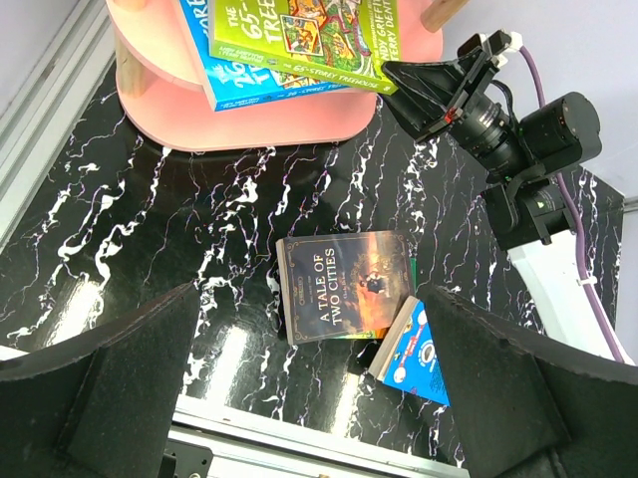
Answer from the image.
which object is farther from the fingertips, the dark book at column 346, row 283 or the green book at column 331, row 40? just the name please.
the dark book
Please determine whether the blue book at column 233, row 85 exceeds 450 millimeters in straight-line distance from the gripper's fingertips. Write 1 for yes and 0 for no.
0
